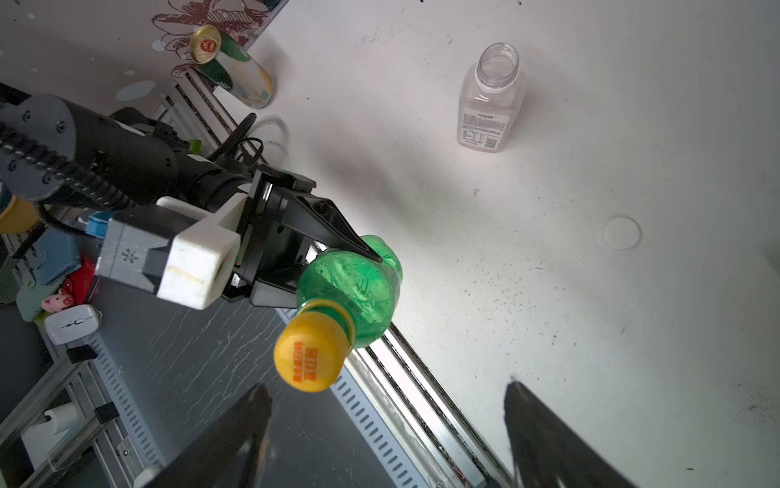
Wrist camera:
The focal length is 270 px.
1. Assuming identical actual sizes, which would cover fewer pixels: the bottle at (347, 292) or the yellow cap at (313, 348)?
The bottle
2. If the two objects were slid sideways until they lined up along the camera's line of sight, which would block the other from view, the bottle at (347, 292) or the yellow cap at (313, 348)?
The yellow cap
